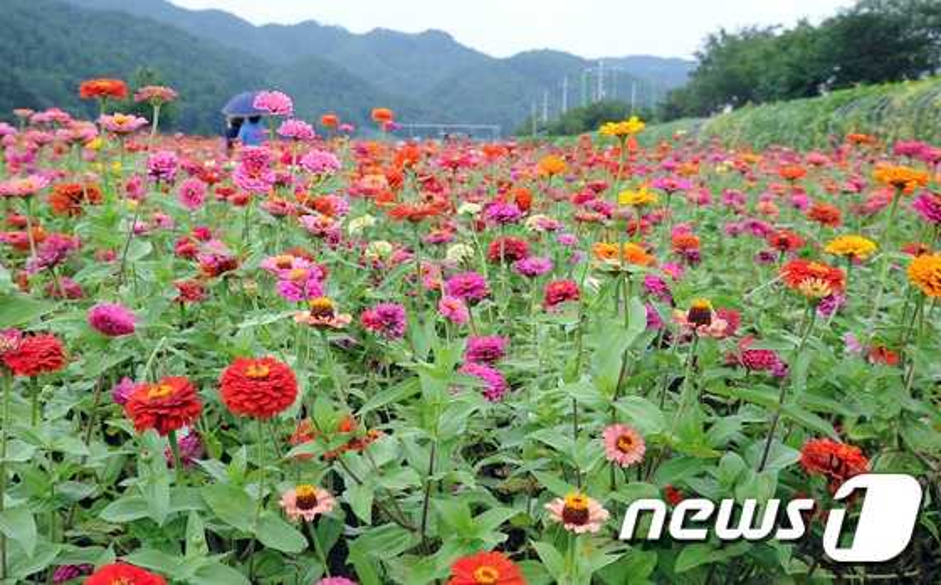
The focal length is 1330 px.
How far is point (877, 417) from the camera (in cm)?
147.5
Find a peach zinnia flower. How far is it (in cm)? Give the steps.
Position in the image: (578, 513)
Endpoints: (546, 506), (607, 518)
Apparent size = √((607 − 546)² + (518 − 506)²) = 62 px
True size ≈ 5.4 cm
Depth = focal length × true size ÷ apparent size = 1330 × 5.4 ÷ 62 = 115.8 cm
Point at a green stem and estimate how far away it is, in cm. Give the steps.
Position in the image: (785, 387)
Endpoints: (758, 471), (814, 306)
Apparent size = √((814 − 758)² + (471 − 306)²) = 174 px
True size ≈ 17.8 cm
Depth = focal length × true size ÷ apparent size = 1330 × 17.8 ÷ 174 = 136.1 cm
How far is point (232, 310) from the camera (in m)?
1.716
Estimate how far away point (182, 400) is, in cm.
123.2
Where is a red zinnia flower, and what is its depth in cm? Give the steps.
Position in the image: (257, 387)
Endpoints: (220, 387), (296, 387)
Apparent size = 296 − 220 = 76 px
True size ≈ 6.9 cm
Depth = focal length × true size ÷ apparent size = 1330 × 6.9 ÷ 76 = 120.8 cm
